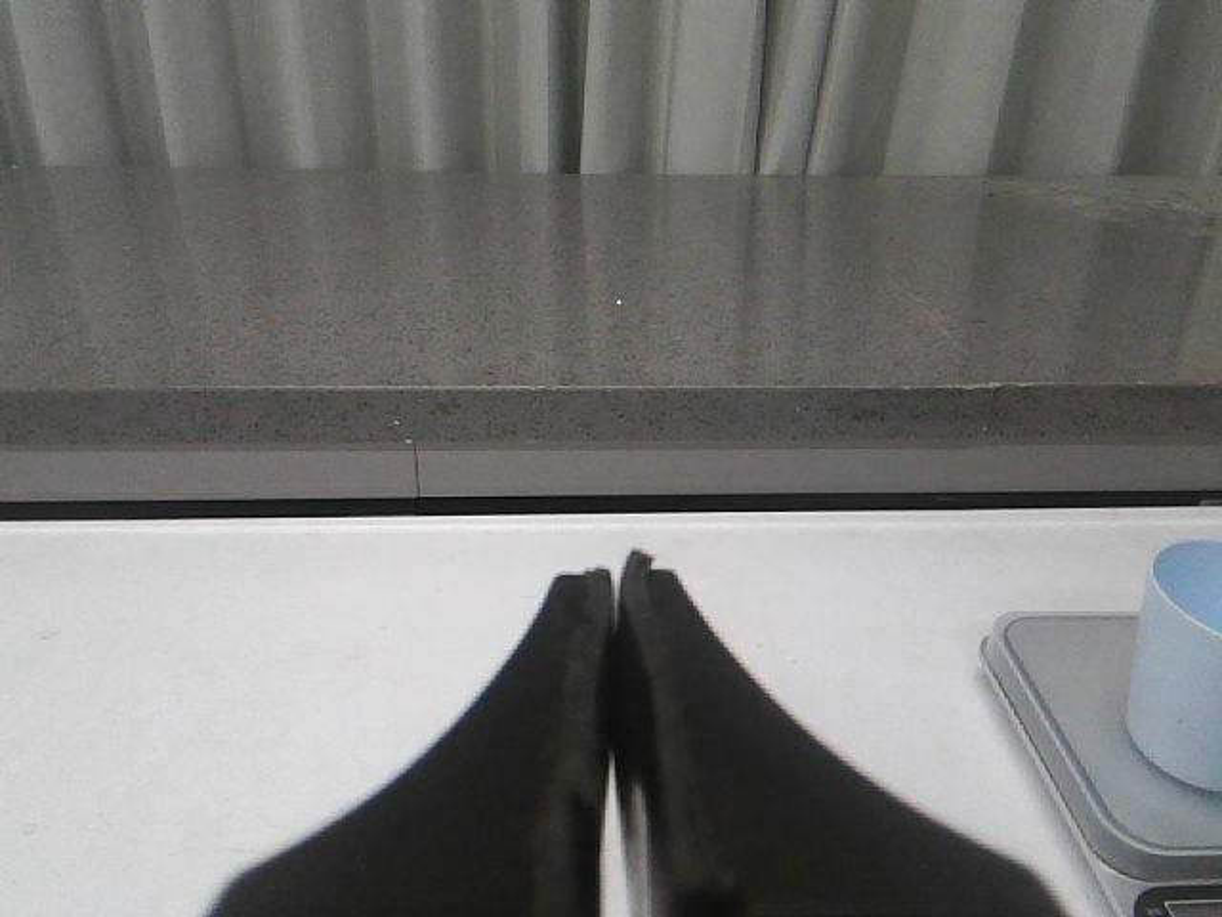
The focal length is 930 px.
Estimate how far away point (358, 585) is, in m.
0.558
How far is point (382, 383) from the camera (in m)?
0.589
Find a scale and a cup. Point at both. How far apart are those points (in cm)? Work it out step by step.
Scale: at (1148, 830), depth: about 36.7 cm
Cup: at (1177, 660), depth: about 37.1 cm
Difference across the image: about 6.7 cm
Depth difference = 37.1 - 36.7 = 0.4 cm
Straight-line distance = sqrt(difference across the image^2 + depth difference^2) = sqrt(6.7^2 + 0.4^2) = 6.7 cm
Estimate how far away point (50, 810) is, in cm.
41.1
